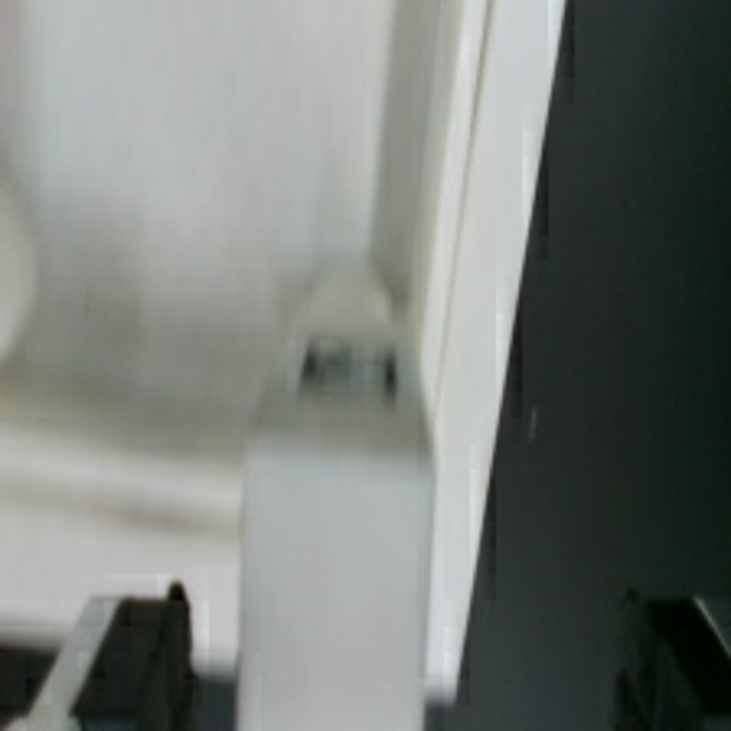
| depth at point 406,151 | 17.3 centimeters. |
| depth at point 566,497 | 20.5 centimeters. |
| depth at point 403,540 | 8.5 centimeters. |
